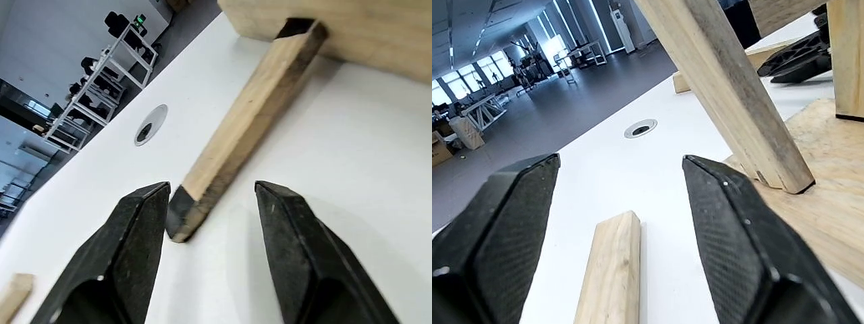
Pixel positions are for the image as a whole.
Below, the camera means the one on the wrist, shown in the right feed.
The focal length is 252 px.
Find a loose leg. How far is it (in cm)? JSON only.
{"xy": [609, 278], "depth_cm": 16.7}
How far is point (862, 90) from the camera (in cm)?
17.0
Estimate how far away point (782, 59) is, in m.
0.345
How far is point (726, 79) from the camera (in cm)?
13.1
